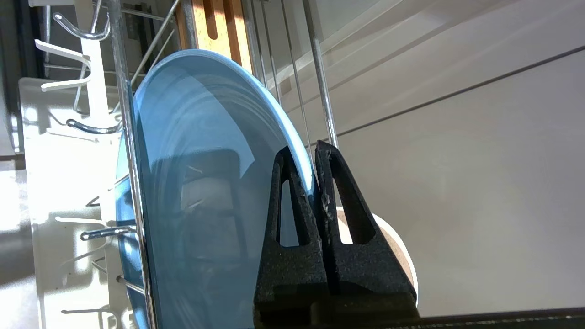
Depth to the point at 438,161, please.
It's 304 mm away.
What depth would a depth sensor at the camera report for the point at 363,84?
366 mm.
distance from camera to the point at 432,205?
Approximately 317 mm.
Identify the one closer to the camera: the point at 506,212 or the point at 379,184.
The point at 506,212 sits closer.
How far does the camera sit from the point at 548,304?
Looks like 245 mm.
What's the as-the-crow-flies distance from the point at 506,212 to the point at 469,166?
Around 51 mm.
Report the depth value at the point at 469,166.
Roughly 281 mm.
